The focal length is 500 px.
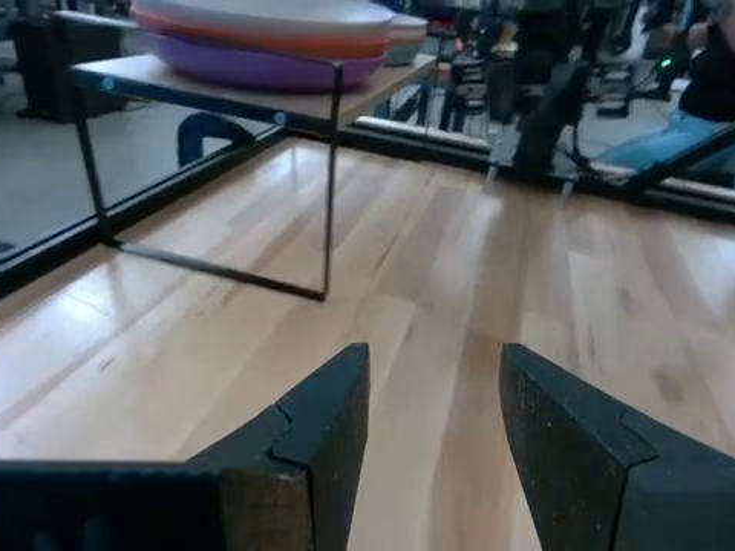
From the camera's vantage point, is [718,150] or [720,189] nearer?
[718,150]

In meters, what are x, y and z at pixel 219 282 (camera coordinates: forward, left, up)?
(0.413, 0.120, -0.006)

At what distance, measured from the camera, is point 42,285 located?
1.260 ft

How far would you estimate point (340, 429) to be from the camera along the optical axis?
0.071 meters

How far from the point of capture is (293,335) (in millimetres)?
362

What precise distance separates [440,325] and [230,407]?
6.73 inches

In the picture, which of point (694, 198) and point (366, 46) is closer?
point (366, 46)

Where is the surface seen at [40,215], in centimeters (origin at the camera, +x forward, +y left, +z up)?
(230.3, 146.6, 27.1)

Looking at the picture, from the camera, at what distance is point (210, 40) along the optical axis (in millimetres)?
326

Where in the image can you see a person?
(732, 61)

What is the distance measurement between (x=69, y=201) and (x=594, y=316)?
263.1cm

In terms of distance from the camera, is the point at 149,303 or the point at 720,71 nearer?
the point at 149,303

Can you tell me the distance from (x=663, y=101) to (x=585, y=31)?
1506 millimetres

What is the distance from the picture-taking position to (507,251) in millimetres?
513

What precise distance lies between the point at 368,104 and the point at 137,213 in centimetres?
24.9

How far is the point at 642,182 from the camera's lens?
2.286ft

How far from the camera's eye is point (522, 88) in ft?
1.646

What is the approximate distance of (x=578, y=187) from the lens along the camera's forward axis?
0.706 metres
